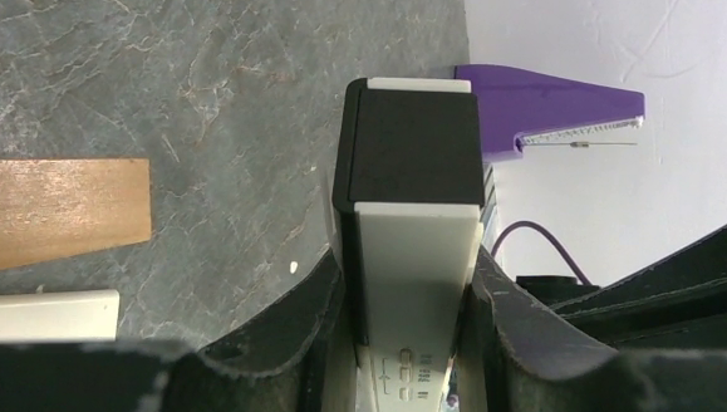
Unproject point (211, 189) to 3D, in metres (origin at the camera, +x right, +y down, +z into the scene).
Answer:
(-0.061, -0.007, 0.227)

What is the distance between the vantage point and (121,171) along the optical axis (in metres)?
0.155

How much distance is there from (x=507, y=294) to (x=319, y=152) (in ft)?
0.735

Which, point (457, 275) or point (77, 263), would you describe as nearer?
point (457, 275)

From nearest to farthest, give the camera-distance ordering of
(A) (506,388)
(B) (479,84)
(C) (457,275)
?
(A) (506,388)
(C) (457,275)
(B) (479,84)

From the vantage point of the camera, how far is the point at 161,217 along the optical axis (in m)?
0.203

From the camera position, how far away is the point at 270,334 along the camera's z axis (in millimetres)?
82

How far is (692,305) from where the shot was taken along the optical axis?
15.2 cm

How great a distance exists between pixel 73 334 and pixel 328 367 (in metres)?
0.126

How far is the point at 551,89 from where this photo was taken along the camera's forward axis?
0.563 meters

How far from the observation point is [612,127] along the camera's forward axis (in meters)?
0.545

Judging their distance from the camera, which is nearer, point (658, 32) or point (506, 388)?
point (506, 388)

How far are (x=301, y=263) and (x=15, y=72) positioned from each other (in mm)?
169

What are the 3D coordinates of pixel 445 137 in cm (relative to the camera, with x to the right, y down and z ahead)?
(1.4, -1.1, 8.9)

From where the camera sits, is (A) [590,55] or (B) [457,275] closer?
(B) [457,275]

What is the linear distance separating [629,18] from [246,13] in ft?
1.840

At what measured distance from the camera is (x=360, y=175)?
0.282ft

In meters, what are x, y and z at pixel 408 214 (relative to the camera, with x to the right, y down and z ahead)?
(0.007, 0.001, 0.083)

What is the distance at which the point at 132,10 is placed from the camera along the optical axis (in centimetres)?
18.8

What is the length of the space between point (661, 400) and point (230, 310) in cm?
22.3

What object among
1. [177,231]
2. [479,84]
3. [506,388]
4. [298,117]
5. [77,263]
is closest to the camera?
[506,388]

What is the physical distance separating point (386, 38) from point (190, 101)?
22.3 cm

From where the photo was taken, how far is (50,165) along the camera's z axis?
136 mm
